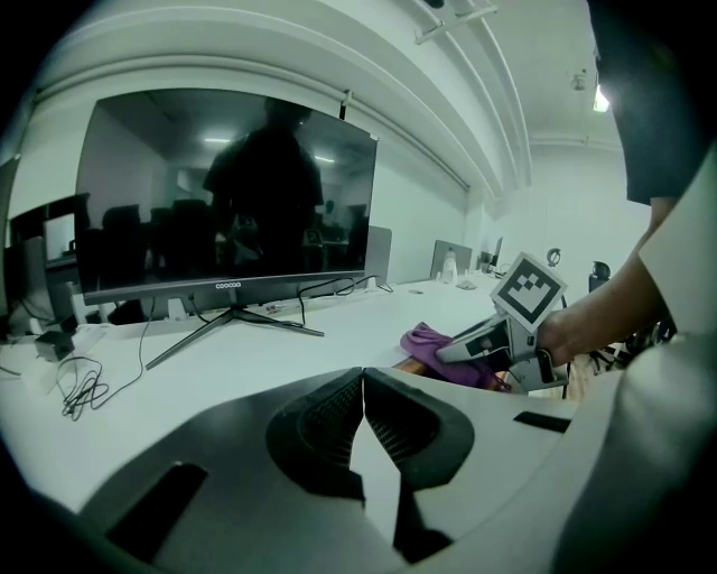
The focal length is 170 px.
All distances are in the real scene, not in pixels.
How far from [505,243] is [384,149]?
8.068 ft

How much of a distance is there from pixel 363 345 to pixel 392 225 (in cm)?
93.1

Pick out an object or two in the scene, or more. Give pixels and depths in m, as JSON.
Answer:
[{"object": "cloth", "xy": [437, 344], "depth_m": 0.243}]

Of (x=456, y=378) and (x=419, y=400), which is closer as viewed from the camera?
(x=419, y=400)

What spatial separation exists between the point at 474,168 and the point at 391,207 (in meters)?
1.233

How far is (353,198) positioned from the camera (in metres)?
0.356

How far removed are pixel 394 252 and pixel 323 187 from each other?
888 millimetres

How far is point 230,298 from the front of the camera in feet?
1.056

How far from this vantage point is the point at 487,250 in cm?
206.3

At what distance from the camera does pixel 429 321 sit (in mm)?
433

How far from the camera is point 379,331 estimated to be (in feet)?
1.212

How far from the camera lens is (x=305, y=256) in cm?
33.0

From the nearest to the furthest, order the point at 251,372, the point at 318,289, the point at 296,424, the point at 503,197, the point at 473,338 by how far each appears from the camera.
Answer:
the point at 296,424
the point at 473,338
the point at 251,372
the point at 318,289
the point at 503,197

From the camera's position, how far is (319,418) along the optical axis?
6.2cm

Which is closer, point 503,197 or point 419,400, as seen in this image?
point 419,400

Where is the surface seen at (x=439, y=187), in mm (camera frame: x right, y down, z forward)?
(718, -886, 1326)

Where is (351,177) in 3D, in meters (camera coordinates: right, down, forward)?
(-0.020, -0.238, 0.336)

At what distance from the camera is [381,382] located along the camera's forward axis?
0.085 meters
